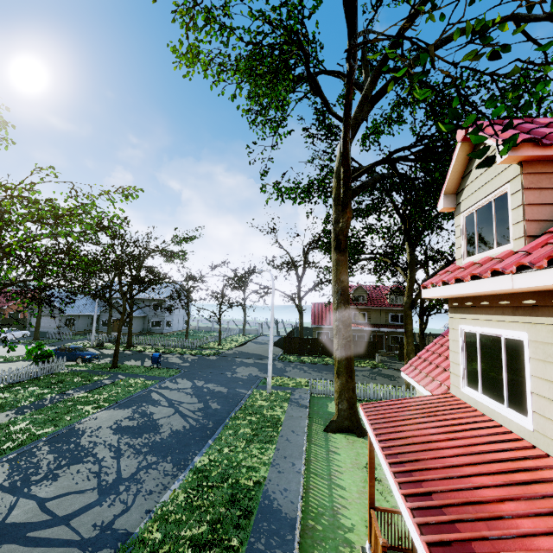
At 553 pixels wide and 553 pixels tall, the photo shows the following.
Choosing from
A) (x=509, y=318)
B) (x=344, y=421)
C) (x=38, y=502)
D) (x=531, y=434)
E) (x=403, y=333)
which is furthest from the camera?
(x=403, y=333)

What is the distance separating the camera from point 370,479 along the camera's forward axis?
6262 millimetres

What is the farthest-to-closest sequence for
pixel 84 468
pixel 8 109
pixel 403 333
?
pixel 403 333
pixel 84 468
pixel 8 109

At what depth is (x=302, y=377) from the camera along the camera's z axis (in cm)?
2388

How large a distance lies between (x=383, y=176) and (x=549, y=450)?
1641 cm

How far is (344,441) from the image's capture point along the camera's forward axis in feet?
39.9

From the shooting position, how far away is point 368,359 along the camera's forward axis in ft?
110

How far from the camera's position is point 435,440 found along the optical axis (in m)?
4.47

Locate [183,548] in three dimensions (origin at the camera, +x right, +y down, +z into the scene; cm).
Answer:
(-218, 639, 650)

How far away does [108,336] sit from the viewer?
40.3 meters

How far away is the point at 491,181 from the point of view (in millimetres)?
5070

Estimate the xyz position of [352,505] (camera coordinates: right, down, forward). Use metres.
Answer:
(2.24, 6.78, 8.20)

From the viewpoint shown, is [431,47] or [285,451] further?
[285,451]

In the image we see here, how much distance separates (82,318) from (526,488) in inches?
2161

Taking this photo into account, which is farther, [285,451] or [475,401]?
[285,451]

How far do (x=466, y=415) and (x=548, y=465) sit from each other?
173 cm

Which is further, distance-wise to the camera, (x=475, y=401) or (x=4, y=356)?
(x=4, y=356)

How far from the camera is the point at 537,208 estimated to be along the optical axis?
422 cm

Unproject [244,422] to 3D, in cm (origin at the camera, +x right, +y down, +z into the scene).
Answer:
(-163, 737, 1391)

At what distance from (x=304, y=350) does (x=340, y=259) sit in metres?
22.4

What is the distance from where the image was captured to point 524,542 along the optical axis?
254cm

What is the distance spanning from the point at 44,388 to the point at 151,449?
461 inches

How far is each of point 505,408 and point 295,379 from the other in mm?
19288
